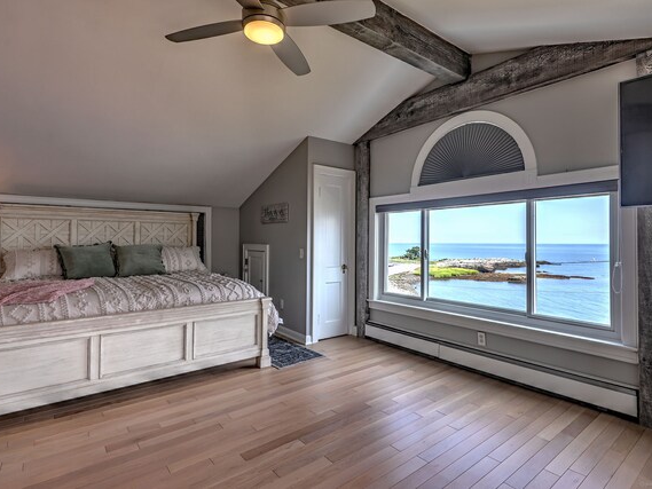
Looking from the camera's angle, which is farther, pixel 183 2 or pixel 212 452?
pixel 183 2

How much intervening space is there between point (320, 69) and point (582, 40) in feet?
6.81

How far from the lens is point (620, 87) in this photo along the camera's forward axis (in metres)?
1.80

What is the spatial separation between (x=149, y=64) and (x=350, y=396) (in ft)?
10.2

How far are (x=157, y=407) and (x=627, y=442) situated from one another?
3146mm

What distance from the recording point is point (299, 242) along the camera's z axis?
441 centimetres

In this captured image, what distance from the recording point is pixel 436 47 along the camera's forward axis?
3094mm

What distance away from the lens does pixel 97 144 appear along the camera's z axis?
145 inches

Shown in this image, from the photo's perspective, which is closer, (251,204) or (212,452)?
(212,452)

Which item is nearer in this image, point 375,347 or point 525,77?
point 525,77

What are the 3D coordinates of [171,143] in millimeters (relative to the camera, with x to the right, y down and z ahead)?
(-1666, -1088, 3939)

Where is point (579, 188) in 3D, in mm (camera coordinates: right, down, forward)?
(1917, -425, 2694)

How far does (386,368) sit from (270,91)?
2899 mm

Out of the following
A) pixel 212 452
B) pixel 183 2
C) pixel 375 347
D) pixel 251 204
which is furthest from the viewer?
pixel 251 204

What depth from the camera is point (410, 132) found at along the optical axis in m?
4.04

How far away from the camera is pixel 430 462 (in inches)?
79.5

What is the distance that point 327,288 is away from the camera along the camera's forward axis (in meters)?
4.47

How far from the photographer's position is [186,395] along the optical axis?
2901mm

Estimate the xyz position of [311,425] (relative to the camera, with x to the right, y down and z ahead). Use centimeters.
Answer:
(-10, 121, 241)

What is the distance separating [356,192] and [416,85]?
143 cm

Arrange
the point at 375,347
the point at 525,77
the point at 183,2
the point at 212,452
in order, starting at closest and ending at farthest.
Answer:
the point at 212,452, the point at 183,2, the point at 525,77, the point at 375,347

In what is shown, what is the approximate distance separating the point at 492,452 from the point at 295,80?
3330 millimetres

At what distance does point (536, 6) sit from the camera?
7.25 ft
